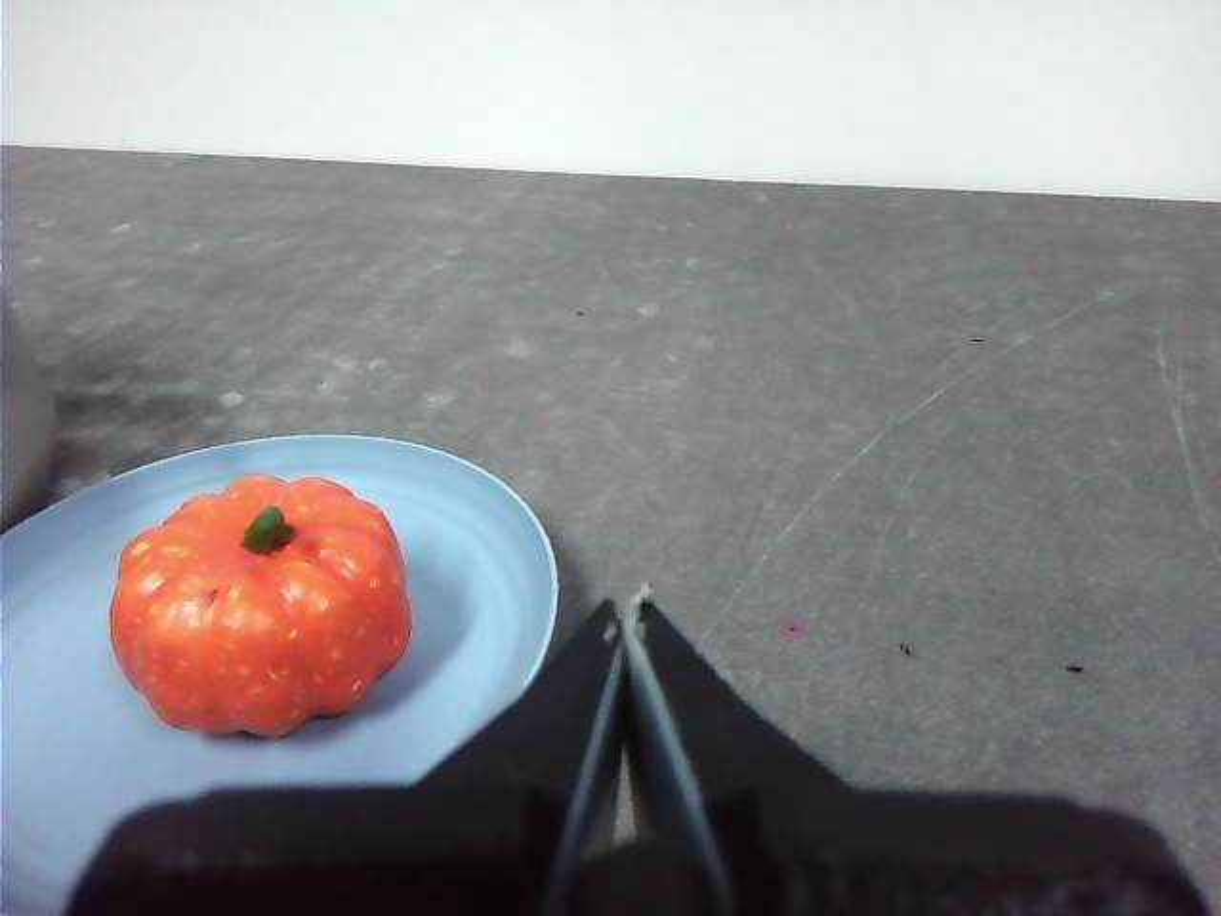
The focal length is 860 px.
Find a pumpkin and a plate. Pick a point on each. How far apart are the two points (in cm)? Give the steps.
Pumpkin: pixel (260, 603), depth ≈ 22.7 cm
Plate: pixel (487, 554), depth ≈ 31.7 cm
Gap in the image plane ≈ 4.5 cm
Depth gap = 31.7 - 22.7 = 9.0 cm
Distance = √(gap in the image plane² + depth gap²) = √(4.5² + 9.0²) = 10.1 cm
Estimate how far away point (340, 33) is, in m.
0.732
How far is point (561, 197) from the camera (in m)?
0.698
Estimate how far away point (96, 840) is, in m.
0.229
